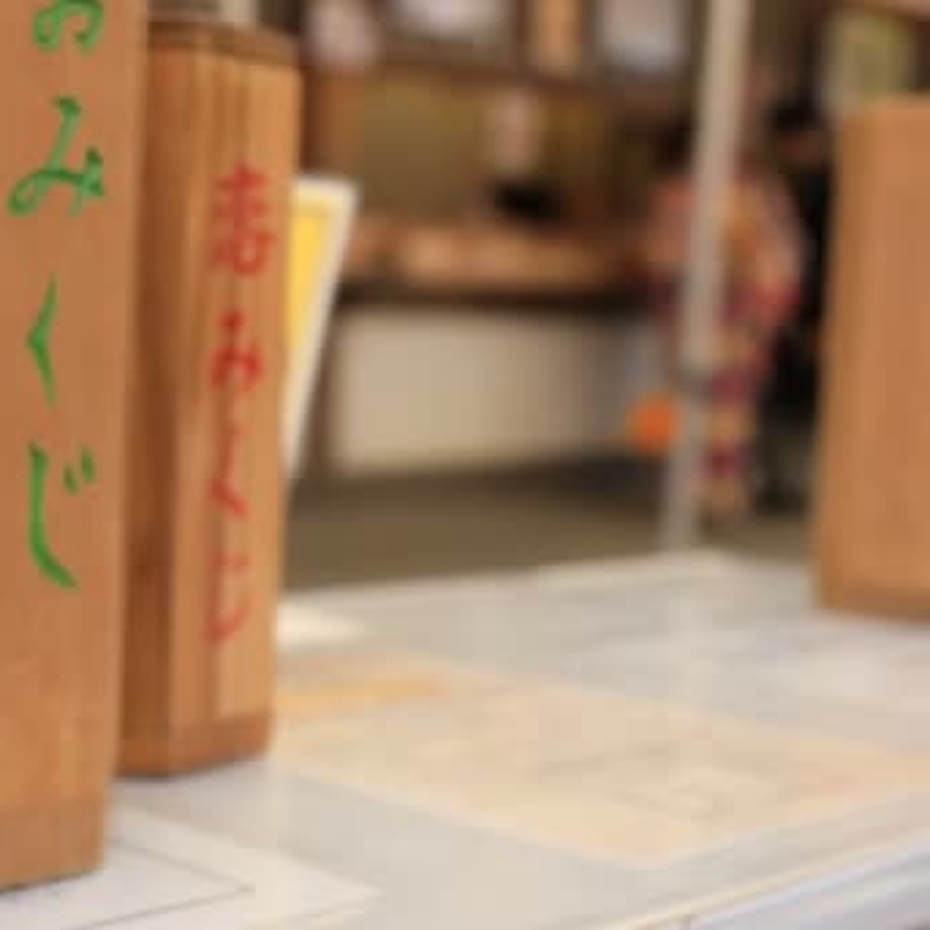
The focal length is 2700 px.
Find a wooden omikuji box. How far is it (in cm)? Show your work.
Pixel: (210, 398)
Edges: (194, 768), (227, 28)
Size in the image = √((227 − 194)² + (768 − 28)²) = 741 px
True size ≈ 29.0 cm
Distance from the camera = focal length × true size / size in the image = 2700 × 29.0 / 741 = 105.7 cm
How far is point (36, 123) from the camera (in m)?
0.88
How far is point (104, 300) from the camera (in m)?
0.91
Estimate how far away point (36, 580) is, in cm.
89.6
